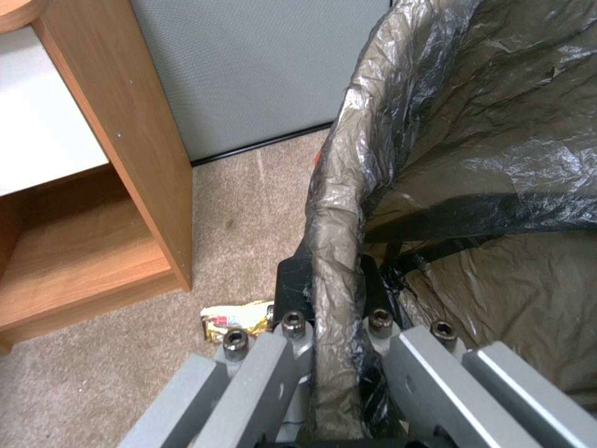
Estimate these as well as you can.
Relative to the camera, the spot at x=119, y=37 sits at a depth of 20.8 in.
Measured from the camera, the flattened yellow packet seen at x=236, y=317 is 24.2 in away.
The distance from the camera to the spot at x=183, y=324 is 25.4 in.
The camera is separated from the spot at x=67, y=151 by 17.2 in.
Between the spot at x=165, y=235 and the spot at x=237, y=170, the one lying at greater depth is the spot at x=237, y=170.
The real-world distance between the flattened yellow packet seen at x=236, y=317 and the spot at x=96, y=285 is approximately 12.0 in.
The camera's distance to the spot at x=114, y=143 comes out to 17.9 in.
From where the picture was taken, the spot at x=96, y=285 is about 25.1 in away.
